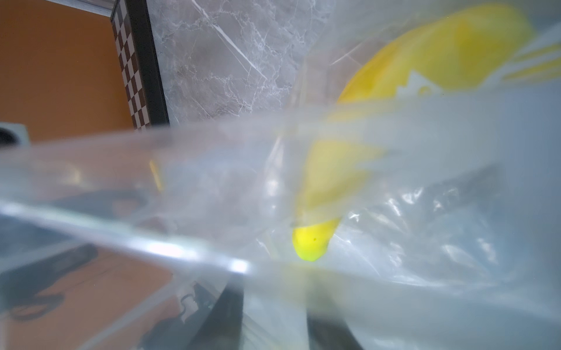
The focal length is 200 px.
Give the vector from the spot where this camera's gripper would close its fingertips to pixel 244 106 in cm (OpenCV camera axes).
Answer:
(-4.2, -13.4, 17.8)

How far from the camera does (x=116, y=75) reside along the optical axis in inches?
22.59

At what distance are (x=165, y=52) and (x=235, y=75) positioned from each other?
241 mm

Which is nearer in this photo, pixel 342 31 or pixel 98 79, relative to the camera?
pixel 342 31

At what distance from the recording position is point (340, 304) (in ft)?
0.719

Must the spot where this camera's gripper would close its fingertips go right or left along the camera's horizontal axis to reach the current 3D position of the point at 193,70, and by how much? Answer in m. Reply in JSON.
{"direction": "left", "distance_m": 0.144}

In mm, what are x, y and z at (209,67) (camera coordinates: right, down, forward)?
(-103, -153, 312)

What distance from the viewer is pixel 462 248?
0.143 metres

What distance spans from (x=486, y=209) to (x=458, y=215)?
1.5 cm

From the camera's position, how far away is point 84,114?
0.528 metres

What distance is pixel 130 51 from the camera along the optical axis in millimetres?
445

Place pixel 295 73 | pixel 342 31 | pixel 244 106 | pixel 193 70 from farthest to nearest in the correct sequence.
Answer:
pixel 193 70 > pixel 244 106 > pixel 295 73 > pixel 342 31

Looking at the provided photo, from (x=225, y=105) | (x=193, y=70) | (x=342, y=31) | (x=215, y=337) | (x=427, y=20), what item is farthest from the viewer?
(x=193, y=70)

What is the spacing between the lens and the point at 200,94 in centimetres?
34.5

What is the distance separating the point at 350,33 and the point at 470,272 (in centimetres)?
19.6

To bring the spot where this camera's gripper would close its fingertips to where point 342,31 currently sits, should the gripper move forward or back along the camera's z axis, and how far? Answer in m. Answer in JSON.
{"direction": "forward", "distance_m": 0.075}

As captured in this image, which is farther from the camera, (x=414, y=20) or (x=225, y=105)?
(x=225, y=105)

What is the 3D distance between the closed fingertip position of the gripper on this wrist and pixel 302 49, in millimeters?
197

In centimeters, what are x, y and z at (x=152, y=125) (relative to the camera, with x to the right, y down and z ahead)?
(-27.9, -9.7, 44.7)

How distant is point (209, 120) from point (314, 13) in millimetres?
226

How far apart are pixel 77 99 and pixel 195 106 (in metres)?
0.411

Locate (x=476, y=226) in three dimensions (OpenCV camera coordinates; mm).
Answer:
(140, 36, 136)

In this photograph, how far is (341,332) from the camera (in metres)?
0.061

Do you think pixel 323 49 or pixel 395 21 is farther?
pixel 323 49

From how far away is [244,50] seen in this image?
9.95 inches

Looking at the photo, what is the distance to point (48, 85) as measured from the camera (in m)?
0.482

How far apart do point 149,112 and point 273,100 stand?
0.345 m
